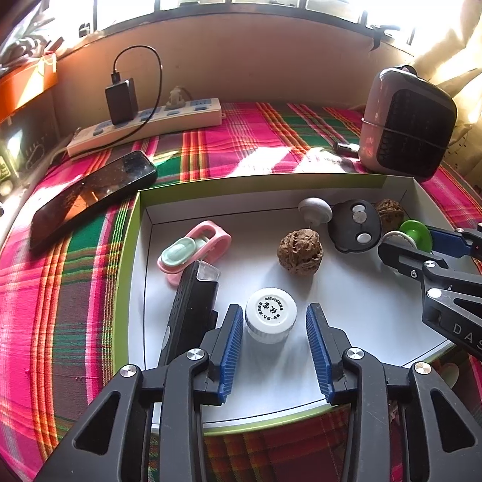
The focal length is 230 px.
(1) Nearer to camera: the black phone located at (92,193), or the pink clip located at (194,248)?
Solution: the pink clip
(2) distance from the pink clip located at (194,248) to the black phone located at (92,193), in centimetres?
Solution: approximately 15.1 centimetres
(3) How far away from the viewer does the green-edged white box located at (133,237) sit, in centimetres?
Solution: approximately 12.1 centimetres
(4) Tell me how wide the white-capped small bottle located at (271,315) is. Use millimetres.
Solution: approximately 26 millimetres
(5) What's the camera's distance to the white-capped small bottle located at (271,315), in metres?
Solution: approximately 0.112 metres
